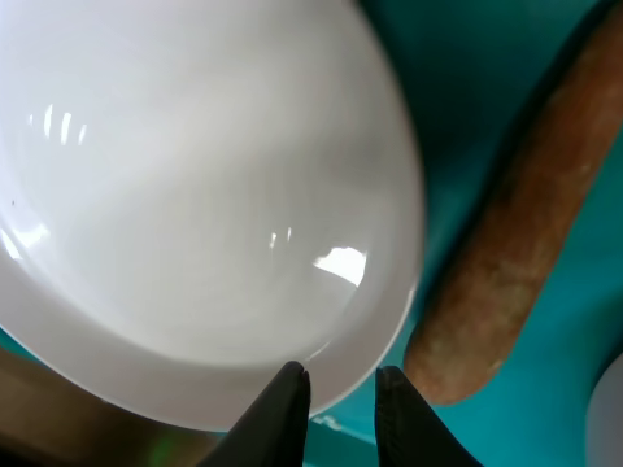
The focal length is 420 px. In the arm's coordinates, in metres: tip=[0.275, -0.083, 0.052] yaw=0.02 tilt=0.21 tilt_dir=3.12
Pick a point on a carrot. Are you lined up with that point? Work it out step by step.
Carrot: pixel (466, 332)
Going straight down, the gripper lands at: (371, 276)
Error right in the picture ≈ 0.030 m
Error up in the picture ≈ -0.004 m
Picture right, in the arm's axes = (cos(yaw), sin(yaw)) = (cos(0.02), sin(0.02)) = (1.000, 0.020)
Picture up, in the arm's axes = (-sin(yaw), cos(yaw)) = (-0.020, 1.000)
Move = error right × picture right + error up × picture up = 0.030 × (1.000, 0.020) + (-0.004) × (-0.020, 1.000) = (0.030, -0.003) m
Target = tip + move = (0.275, -0.083) + (0.030, -0.003) = (0.305, -0.086) m
Distance to move = √(0.030² + (-0.003)²) = 0.030 m
Lined up (within 0.02 m)? 0.030 ≥ 0.02, so no
